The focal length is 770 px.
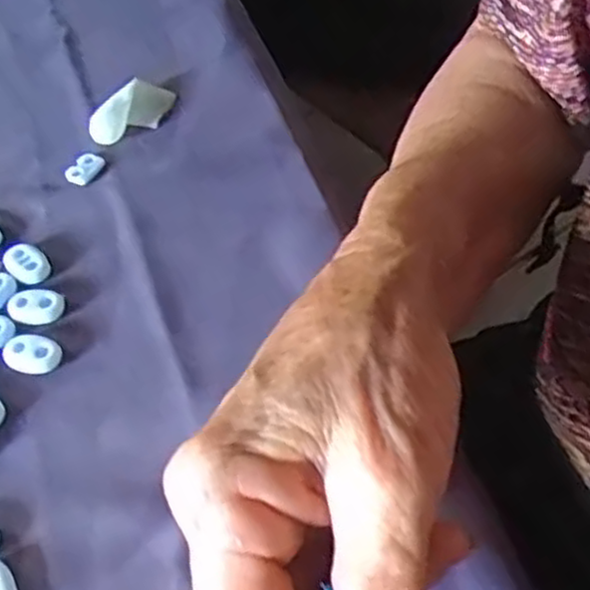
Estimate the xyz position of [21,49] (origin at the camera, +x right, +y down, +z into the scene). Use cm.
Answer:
(-15.2, -13.7, 42.8)

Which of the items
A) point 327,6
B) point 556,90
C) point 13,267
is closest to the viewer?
point 556,90

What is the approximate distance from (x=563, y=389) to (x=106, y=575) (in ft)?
0.55

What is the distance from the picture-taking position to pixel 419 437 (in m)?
0.17

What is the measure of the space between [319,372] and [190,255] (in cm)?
15.6

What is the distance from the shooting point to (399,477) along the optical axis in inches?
6.55

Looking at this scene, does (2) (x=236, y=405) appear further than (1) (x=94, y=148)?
No

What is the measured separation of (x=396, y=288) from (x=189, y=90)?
0.23 metres

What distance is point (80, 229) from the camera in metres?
0.33

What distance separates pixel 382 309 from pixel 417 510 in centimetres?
4.9

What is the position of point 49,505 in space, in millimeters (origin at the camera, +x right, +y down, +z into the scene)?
(-84, 72, 262)

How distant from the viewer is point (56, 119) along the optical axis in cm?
38.7

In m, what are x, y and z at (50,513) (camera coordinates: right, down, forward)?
(-0.083, 0.074, 0.260)

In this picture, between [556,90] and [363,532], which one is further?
[556,90]

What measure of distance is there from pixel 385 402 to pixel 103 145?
241 mm

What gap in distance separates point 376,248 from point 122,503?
0.417 ft

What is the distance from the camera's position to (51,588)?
9.66 inches

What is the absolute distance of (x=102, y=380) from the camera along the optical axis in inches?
11.44

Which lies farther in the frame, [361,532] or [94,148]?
[94,148]

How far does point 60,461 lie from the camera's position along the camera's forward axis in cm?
27.0

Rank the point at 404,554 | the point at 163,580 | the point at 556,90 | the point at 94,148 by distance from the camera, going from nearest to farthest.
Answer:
the point at 404,554 → the point at 163,580 → the point at 556,90 → the point at 94,148

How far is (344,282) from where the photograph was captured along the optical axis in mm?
198

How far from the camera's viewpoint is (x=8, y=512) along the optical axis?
0.26 metres
